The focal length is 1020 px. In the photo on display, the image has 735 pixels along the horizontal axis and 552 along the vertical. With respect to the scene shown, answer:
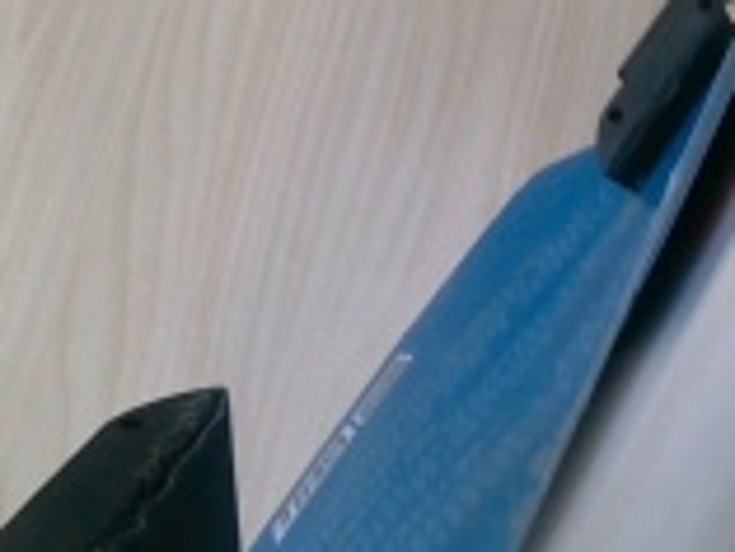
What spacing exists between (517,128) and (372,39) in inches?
2.68

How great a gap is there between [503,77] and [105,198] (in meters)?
0.156

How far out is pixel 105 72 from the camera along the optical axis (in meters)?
0.420

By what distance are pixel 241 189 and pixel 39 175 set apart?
0.081 m

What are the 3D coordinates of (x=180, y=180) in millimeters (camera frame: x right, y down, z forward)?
(-68, -35, 397)

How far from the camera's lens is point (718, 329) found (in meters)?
0.144

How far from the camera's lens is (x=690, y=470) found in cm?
13.6

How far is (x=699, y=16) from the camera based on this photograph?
20.3 centimetres

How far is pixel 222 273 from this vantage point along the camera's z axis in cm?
38.0

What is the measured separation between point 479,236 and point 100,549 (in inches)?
10.77

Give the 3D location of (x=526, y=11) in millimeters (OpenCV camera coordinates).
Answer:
(61, -99, 393)

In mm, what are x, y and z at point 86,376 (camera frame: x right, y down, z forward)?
(-100, 37, 377)

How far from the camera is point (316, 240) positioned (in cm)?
37.7

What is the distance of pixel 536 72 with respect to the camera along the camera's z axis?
38.3 cm

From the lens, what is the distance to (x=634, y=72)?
8.32 inches

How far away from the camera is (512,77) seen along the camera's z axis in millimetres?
384
